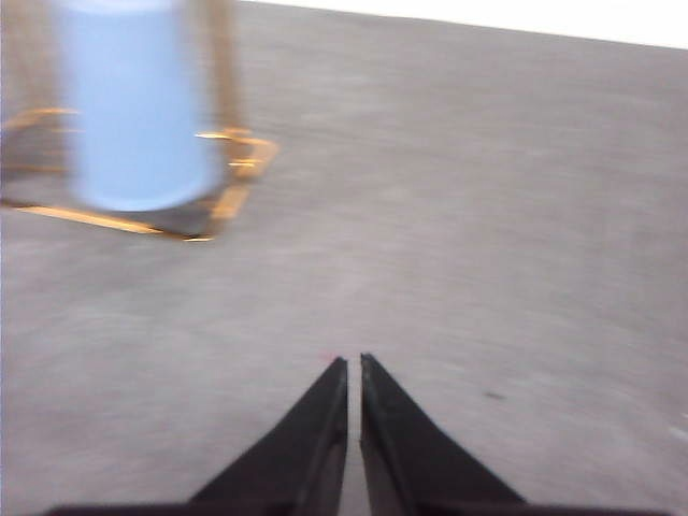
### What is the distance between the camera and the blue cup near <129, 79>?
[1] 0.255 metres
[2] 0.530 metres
[1]

